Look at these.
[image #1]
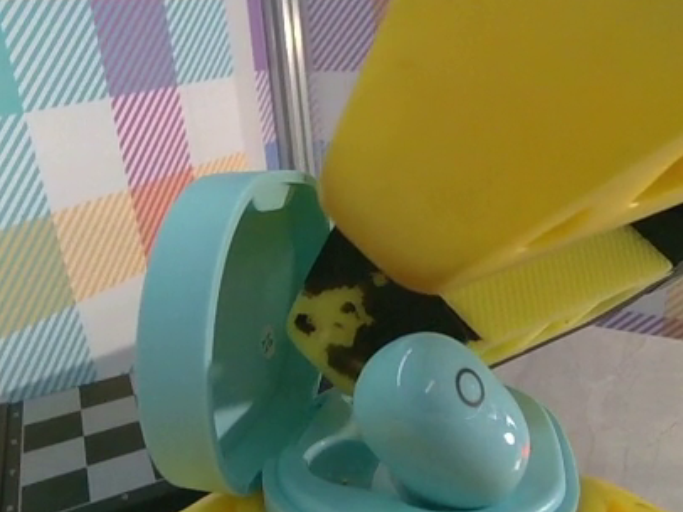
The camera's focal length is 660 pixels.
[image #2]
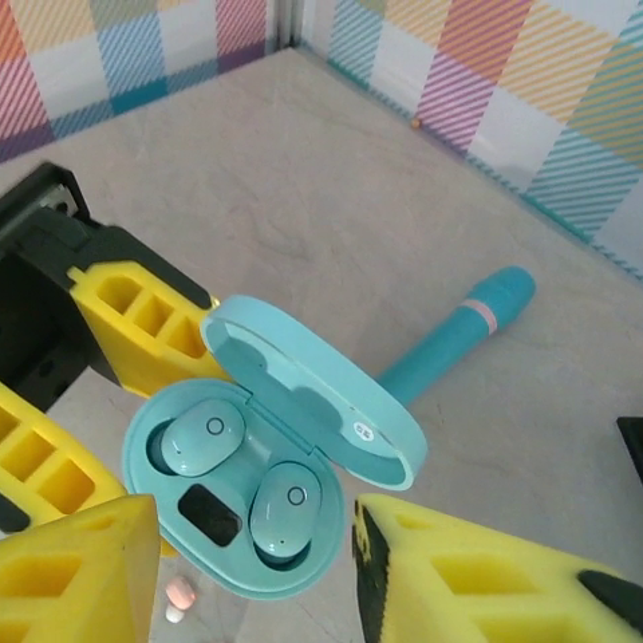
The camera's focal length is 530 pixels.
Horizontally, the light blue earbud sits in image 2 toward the left.
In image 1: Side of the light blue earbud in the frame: right.
